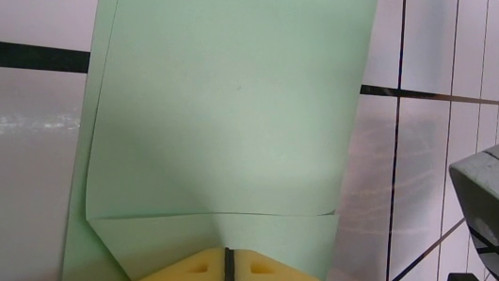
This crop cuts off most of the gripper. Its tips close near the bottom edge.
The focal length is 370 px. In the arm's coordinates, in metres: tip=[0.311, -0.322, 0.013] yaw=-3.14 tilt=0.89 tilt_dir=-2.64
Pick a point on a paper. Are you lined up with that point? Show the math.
Paper: at (233, 26)
Spot straight below the gripper: (214, 261)
Offset right in the picture ≈ 0.006 m
Offset up in the picture ≈ 0.061 m
Picture right, in the arm's axes = (cos(yaw), sin(yaw)) = (cos(-3.14), sin(-3.14)) = (-1.000, -0.002)
Picture up, in the arm's axes = (-sin(yaw), cos(yaw)) = (0.002, -1.000)
Move = offset right * picture right + offset up * picture up = 0.006 * (-1.000, -0.002) + 0.061 * (0.002, -1.000) = (-0.006, -0.061) m
New position = tip + move = (0.311, -0.322) + (-0.006, -0.061) = (0.305, -0.383) m
Distance to move = sqrt((-0.006)^2 + (-0.061)^2) = 0.061 m
Lined up (within 0.02 m)? 0.061 >= 0.02, so no
